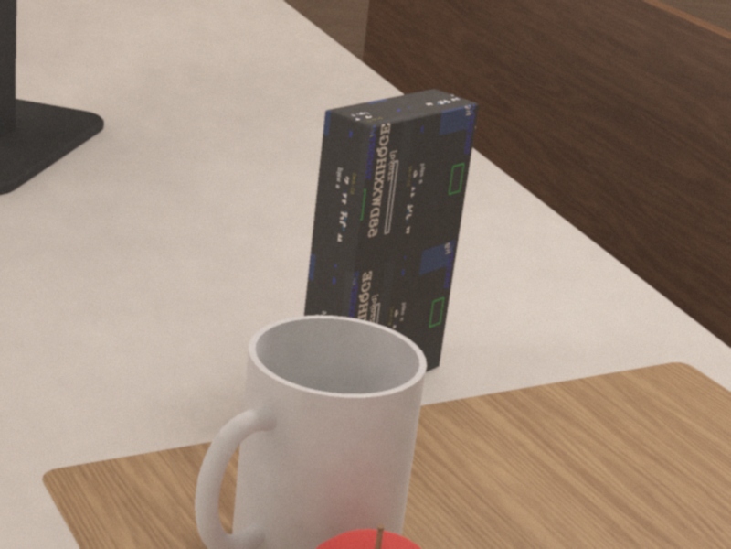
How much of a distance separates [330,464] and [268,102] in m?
0.797

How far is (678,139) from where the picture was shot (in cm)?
134.8

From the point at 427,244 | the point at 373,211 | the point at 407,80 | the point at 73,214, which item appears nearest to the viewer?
the point at 373,211

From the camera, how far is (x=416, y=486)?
2.286ft

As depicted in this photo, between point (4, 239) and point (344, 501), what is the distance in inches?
17.70

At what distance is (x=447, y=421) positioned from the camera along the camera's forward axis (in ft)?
2.510

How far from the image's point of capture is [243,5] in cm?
171.6

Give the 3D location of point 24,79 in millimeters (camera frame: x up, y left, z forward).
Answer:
(191, 334, 1301)

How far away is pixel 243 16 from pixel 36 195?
0.703 metres

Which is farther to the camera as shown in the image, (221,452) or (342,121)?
(342,121)

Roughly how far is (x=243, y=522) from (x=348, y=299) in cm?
17.0

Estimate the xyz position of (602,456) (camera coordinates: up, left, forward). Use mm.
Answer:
(-102, -133, 748)

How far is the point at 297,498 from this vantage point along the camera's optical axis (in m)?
0.578

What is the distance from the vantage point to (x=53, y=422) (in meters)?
0.715

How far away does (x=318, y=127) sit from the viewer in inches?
49.76

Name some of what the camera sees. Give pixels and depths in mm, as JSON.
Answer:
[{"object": "box", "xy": [391, 213], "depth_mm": 735}]

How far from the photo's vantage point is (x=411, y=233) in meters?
0.756

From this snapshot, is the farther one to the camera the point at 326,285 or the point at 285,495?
the point at 326,285
